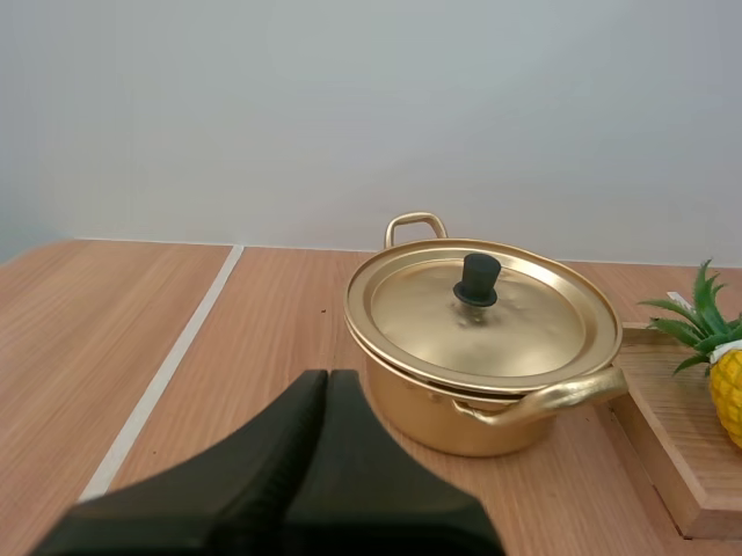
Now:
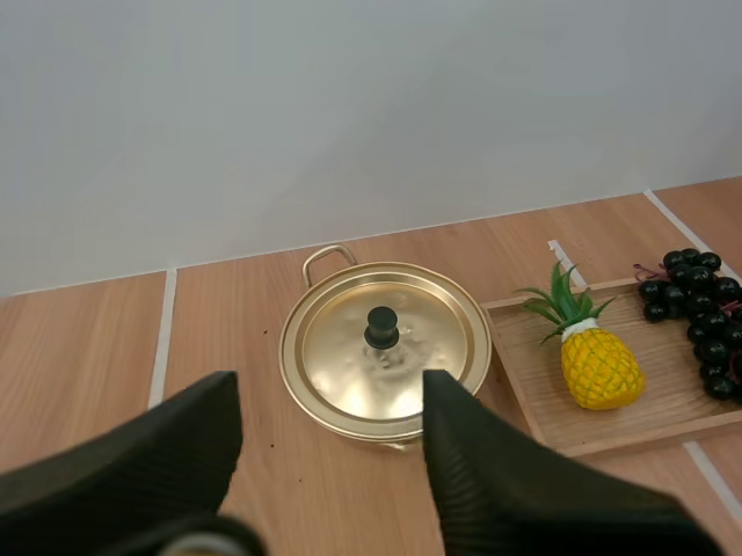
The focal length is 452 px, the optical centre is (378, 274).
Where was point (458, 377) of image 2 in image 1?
[574, 355]
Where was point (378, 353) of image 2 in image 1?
[468, 309]
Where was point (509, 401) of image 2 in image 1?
[630, 433]
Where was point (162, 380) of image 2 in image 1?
[196, 331]
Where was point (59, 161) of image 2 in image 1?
[174, 93]
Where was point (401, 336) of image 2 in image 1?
[500, 300]
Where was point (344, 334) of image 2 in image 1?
[428, 286]
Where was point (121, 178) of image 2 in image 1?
[223, 125]
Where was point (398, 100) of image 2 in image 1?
[518, 92]
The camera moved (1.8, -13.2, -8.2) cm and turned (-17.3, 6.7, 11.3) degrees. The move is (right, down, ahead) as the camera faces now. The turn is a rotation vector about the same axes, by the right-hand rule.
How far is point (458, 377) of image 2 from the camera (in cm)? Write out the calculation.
In image 1: (574, 355)
Lens distortion: small
Corrected for the turn = (574, 355) rotated by (17.3, -6.7, -11.3) degrees = (513, 184)
Parallax in y = 184 - 377 = -193 px
Pixels from centre = 184 - 274 = -90 px
Depth = (focal length * move down - pixels from centre * move ahead) / parallax = (452 * (-13.2) - (-90) * (-8.2)) / (-193) = (-5966.4 - 738) / (-193) = -6704.4 / (-193) = 34.7 cm
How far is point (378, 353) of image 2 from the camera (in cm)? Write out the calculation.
In image 1: (468, 309)
Lens distortion: small
Corrected for the turn = (468, 309) rotated by (17.3, -6.7, -11.3) degrees = (407, 158)
Parallax in y = 158 - 353 = -195 px
Pixels from centre = 158 - 274 = -116 px
Depth = (focal length * move down - pixels from centre * move ahead) / parallax = (452 * (-13.2) - (-116) * (-8.2)) / (-195) = (-5966.4 - 951.2) / (-195) = -6917.6 / (-195) = 35.5 cm
